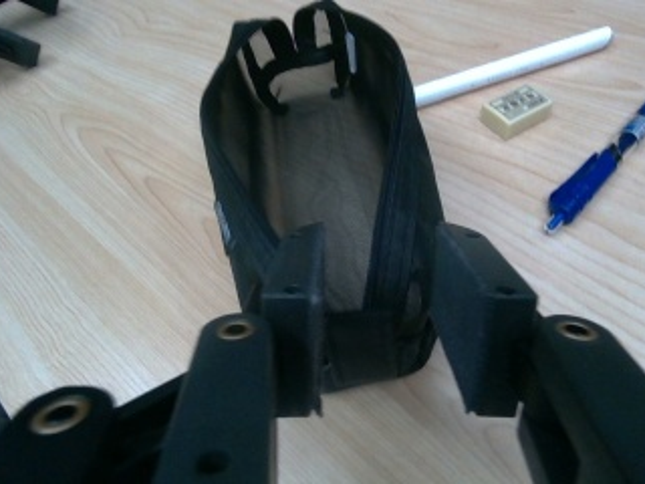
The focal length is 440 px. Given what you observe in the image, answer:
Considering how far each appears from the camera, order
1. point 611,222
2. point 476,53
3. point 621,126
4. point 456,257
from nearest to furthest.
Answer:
point 456,257, point 611,222, point 621,126, point 476,53

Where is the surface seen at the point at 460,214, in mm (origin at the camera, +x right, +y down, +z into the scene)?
(71, -14, 222)

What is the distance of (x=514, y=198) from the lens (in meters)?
0.22

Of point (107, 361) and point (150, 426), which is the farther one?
point (107, 361)

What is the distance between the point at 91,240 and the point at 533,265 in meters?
0.23

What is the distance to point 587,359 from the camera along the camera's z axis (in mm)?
62

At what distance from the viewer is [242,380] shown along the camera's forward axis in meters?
0.06

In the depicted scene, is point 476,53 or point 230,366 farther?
point 476,53

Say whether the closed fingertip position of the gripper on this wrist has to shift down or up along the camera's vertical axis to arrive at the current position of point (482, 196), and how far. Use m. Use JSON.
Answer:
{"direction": "up", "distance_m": 0.030}

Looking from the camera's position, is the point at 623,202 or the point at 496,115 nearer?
the point at 623,202

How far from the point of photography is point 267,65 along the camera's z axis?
10.45 inches

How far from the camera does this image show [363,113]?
26.2 cm

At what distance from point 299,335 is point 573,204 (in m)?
0.18

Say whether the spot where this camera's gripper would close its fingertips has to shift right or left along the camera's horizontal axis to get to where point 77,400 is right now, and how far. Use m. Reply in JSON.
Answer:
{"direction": "left", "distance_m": 0.046}

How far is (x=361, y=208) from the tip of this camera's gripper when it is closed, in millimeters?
118

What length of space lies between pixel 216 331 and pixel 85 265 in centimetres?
20.6

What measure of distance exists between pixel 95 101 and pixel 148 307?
20.1 centimetres

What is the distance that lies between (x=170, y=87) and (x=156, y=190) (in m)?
0.11

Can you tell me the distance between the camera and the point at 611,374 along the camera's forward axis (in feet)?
0.19

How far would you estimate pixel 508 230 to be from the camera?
211mm

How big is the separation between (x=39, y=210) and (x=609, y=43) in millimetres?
382

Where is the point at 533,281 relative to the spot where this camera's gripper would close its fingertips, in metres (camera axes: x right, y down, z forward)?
(0.083, 0.011, 0.082)

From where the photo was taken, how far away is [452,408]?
0.546 ft

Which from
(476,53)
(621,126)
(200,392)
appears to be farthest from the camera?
(476,53)

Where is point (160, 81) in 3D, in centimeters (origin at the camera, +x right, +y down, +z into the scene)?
(-12.4, -12.3, 33.9)

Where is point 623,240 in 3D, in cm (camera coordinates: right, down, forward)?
(14.0, 0.0, 19.9)

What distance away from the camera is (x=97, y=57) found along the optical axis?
14.83 inches
